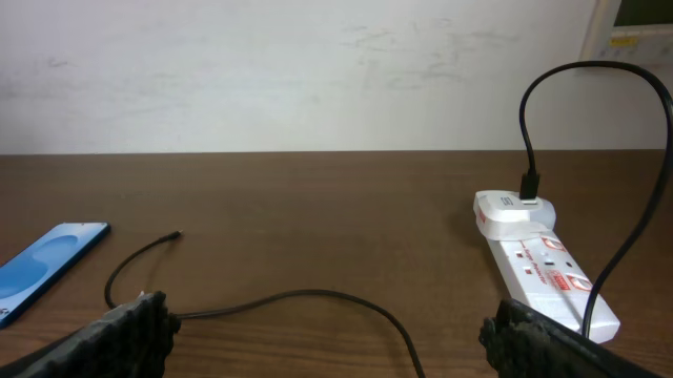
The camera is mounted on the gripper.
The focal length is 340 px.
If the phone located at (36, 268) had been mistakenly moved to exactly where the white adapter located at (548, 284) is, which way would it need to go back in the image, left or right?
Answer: left
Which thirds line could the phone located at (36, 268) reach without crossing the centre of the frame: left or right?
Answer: left
